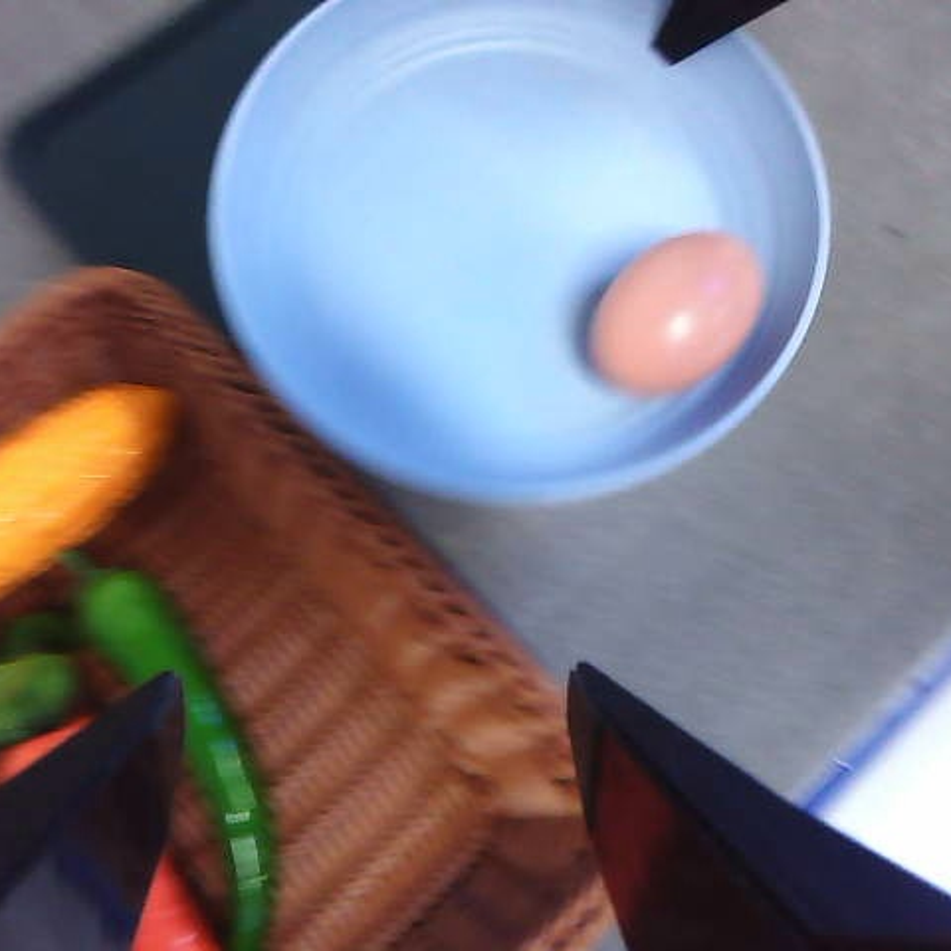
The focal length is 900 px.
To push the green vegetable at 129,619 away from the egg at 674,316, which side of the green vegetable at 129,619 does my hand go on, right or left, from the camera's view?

right

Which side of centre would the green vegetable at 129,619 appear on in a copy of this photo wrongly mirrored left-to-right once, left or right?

right

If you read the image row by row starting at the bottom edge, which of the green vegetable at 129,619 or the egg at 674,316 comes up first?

the green vegetable

